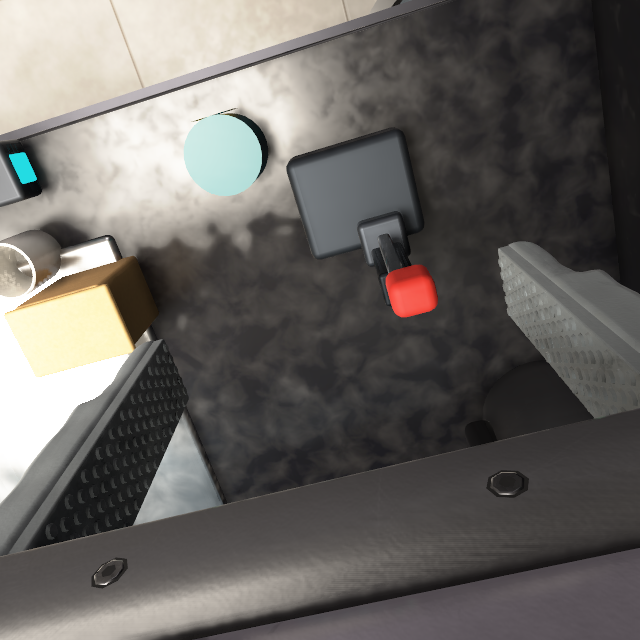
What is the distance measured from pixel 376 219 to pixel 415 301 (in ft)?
0.858

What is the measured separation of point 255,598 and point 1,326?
951mm

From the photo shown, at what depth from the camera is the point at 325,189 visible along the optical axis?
2.421 ft

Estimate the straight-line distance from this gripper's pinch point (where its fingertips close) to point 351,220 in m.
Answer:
0.584

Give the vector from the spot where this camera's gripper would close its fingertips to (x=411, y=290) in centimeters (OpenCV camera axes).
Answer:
(7.2, -2.7, 28.7)

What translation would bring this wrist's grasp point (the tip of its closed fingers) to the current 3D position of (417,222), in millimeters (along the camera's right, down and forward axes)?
(125, -133, 567)

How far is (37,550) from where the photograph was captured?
80 millimetres

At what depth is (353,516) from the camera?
0.068 meters

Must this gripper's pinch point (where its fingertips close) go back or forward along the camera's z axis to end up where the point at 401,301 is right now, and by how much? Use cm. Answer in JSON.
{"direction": "forward", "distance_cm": 29.0}

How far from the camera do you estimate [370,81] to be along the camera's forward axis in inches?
29.70

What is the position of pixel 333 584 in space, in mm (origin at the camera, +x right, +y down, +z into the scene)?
(1, 28, 59)

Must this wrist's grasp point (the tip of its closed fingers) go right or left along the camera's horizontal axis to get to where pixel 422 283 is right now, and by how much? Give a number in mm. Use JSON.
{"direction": "right", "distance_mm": 81}

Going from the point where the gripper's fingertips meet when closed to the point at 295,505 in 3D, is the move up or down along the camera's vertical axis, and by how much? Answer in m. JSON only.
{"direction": "down", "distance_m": 0.022}

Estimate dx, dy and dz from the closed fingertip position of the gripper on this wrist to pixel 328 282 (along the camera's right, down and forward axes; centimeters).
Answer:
(0.8, -5.9, 67.2)

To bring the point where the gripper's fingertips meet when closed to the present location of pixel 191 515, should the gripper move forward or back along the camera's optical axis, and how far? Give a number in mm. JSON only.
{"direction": "back", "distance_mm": 109}

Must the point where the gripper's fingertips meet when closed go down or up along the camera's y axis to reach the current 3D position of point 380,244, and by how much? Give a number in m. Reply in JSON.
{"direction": "up", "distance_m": 0.093}

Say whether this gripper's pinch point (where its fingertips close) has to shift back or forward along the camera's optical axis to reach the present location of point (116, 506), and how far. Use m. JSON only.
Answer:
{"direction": "back", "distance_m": 0.053}

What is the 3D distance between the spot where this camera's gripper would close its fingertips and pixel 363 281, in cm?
67.6

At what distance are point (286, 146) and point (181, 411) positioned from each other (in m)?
0.660

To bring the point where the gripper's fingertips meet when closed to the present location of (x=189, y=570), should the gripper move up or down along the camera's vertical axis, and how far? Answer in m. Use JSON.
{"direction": "down", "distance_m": 0.028}
